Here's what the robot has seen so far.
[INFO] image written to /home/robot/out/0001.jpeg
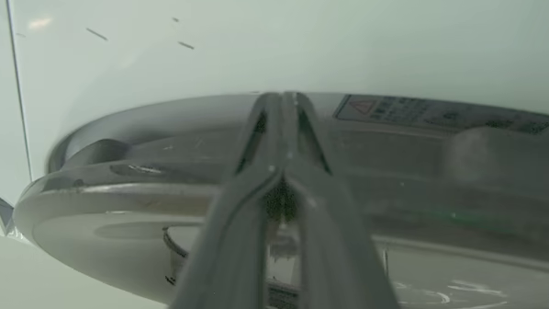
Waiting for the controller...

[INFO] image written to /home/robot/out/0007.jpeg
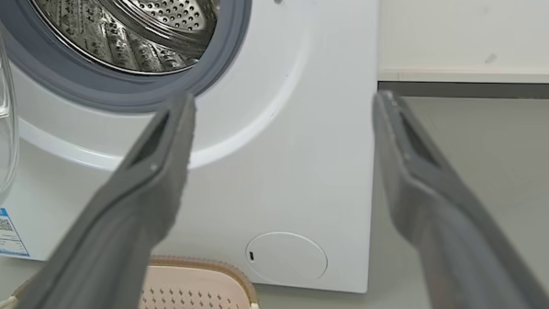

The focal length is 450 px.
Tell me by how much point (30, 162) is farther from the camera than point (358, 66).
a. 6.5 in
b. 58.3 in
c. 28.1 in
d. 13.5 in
a. 6.5 in
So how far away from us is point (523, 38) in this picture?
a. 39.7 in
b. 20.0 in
a. 39.7 in
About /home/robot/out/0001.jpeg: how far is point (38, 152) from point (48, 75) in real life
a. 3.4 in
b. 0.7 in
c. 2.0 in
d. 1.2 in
a. 3.4 in
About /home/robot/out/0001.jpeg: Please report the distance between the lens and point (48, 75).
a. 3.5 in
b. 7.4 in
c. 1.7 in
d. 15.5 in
b. 7.4 in
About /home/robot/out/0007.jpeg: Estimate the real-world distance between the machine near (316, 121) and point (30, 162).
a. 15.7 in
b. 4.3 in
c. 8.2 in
a. 15.7 in
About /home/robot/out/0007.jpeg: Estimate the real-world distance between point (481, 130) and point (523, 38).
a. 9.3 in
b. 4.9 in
a. 9.3 in
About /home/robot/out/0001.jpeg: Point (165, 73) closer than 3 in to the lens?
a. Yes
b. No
b. No
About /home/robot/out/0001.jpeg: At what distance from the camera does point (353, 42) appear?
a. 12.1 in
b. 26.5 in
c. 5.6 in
c. 5.6 in
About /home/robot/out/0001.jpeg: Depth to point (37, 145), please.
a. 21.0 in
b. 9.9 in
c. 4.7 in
b. 9.9 in
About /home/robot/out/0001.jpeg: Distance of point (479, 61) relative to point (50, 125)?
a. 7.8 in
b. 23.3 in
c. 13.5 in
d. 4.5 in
a. 7.8 in
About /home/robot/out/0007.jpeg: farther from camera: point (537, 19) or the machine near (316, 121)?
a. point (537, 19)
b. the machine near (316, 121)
a. point (537, 19)
